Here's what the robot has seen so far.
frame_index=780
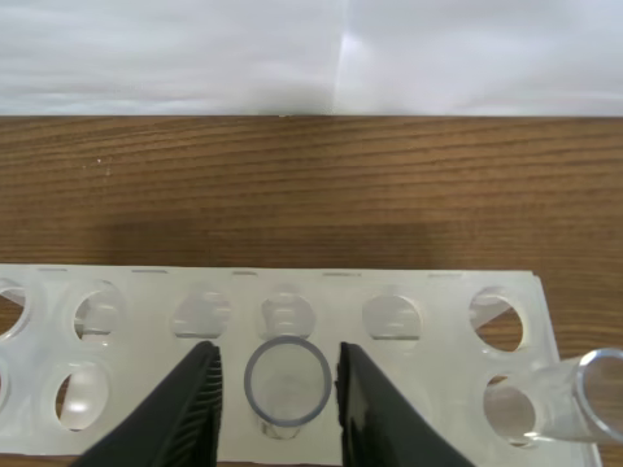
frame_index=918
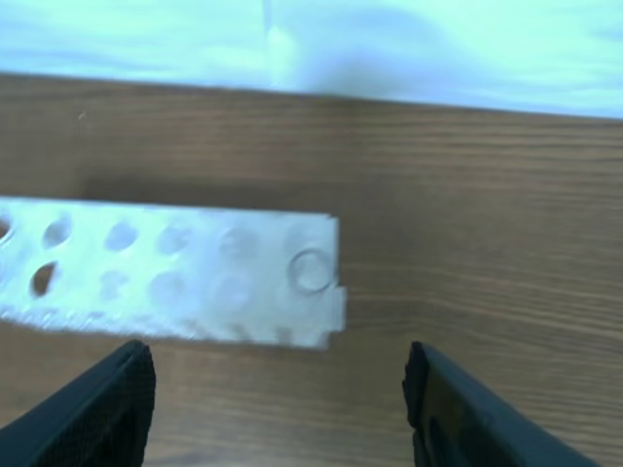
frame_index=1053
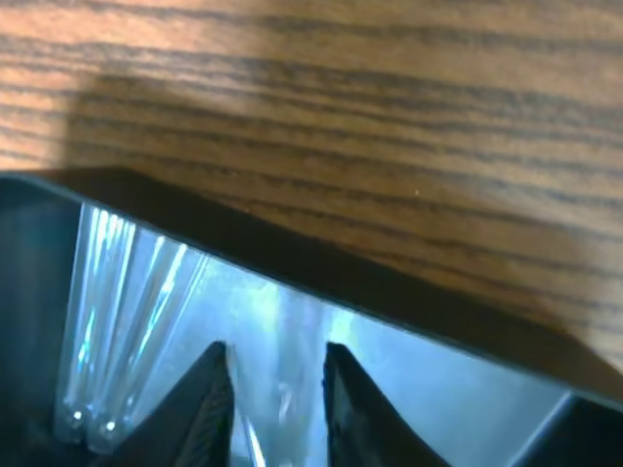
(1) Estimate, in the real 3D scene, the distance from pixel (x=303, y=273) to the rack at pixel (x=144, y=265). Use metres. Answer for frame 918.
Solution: 0.073 metres
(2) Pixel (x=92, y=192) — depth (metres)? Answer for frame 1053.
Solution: 0.094 metres
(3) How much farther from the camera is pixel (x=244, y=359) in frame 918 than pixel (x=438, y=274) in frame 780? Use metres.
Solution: 0.132 metres
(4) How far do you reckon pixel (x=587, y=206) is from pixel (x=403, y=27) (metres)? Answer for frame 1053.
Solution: 0.070 metres
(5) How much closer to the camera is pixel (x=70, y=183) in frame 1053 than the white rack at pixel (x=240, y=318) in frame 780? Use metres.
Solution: 0.030 metres
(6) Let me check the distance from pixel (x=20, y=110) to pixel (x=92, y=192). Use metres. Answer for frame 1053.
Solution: 0.065 metres
